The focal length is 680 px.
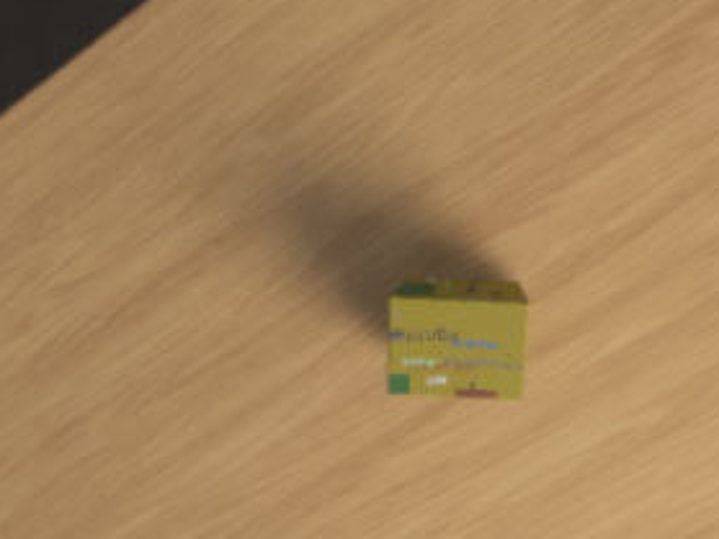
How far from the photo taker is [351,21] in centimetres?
37.8

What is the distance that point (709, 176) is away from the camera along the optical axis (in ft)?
1.17

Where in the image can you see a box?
[457,339]

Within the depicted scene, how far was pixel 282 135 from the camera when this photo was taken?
15.40 inches

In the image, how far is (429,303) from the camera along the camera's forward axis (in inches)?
12.40

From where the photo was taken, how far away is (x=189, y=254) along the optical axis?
407 mm

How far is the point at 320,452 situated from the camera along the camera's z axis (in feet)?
1.34

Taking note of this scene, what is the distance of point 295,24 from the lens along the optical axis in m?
0.38

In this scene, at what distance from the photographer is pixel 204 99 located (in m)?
0.40
